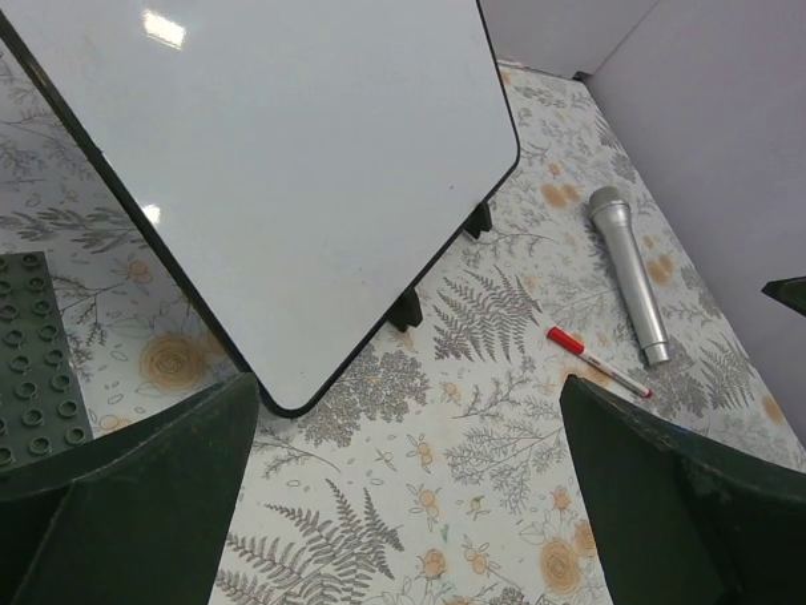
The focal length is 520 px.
Q: sideways move needed to align with the green studded plate at pixel (33, 359), in cm? Use a full sentence.
A: I need to move sideways to line up with the green studded plate at pixel (33, 359), and the move is 21.3 cm left.
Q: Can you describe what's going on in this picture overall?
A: A gripper with two dark fingers is held over a surface covered in a floral and fern pattern. A large white board with a dark edge rests at an angle on small black feet, with a studded building plate on the left. On the right lie a marker and a silver, microphone-shaped object, next to a plain pale wall or panel.
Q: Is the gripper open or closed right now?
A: It's open.
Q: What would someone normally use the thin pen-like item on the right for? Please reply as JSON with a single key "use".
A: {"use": "writing or drawing"}
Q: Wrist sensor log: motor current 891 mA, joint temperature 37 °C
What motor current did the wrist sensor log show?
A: 891 mA
